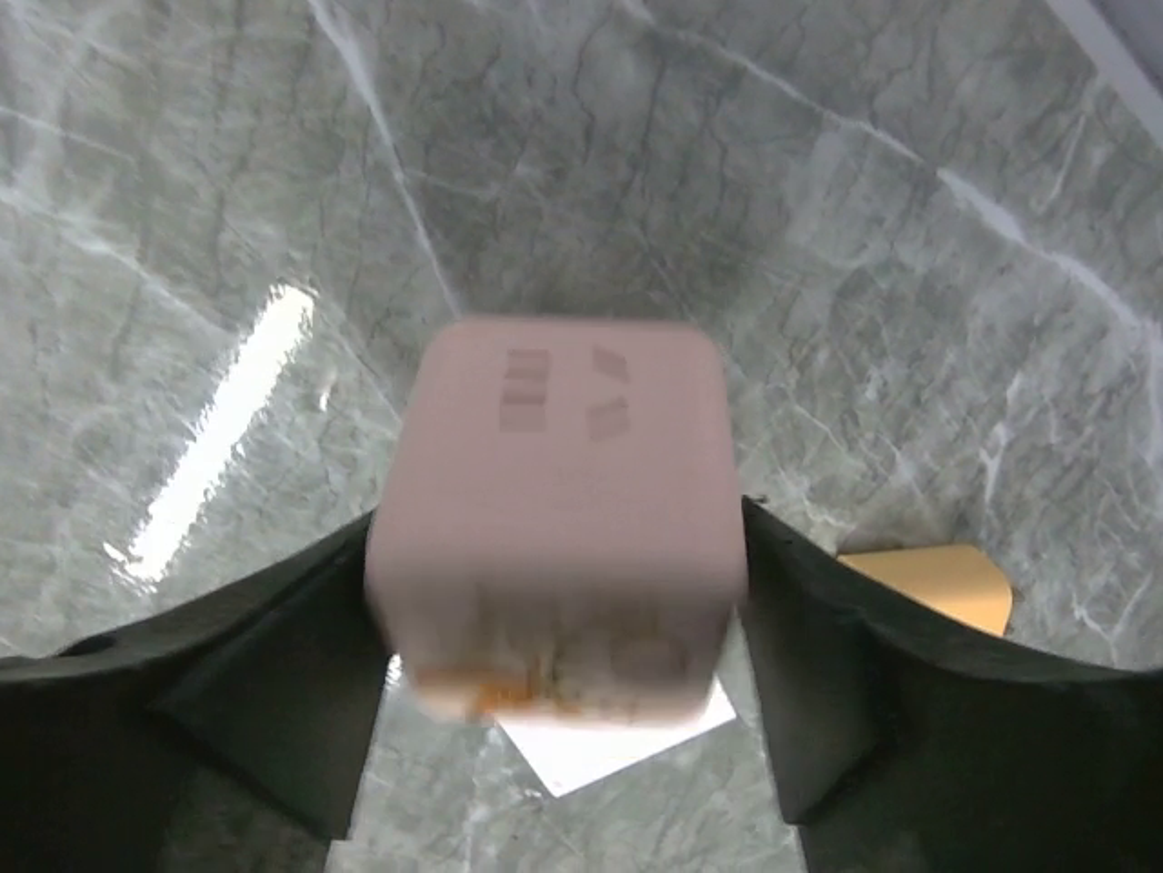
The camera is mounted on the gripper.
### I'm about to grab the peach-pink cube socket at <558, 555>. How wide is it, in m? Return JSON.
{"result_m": 0.058}

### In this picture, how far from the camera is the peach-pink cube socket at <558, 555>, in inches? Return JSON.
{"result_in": 4.2}

